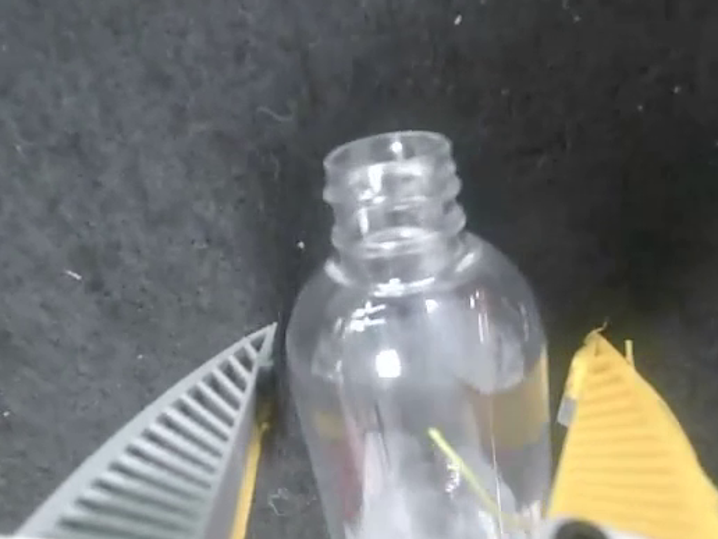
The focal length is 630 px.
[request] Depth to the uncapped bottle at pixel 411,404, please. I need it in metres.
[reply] around 0.101 m
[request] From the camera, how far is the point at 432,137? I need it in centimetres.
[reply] around 11.0 cm
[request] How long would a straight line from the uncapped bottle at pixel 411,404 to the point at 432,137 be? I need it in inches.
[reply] around 1.8 in
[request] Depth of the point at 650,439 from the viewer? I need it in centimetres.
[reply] around 9.8 cm
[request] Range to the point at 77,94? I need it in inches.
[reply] around 4.4 in
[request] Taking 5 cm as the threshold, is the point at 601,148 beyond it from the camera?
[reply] yes
